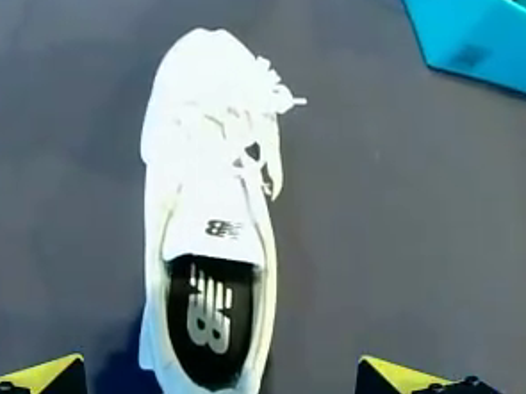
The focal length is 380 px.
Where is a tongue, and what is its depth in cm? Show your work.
Position in the image: (211, 223)
Edge pixels: (171, 217), (252, 222)
Apparent size = √((252 - 171)² + (222 - 217)²) = 81 px
Real size ≈ 4.3 cm
Depth = focal length · real size / apparent size = 380 · 4.3 / 81 = 20.2 cm
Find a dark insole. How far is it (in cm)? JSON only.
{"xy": [211, 291], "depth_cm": 19.8}
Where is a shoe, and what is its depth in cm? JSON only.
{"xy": [211, 143], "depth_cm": 22.1}
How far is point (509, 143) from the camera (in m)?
0.359
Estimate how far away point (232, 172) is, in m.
0.215
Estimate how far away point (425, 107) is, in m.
0.350
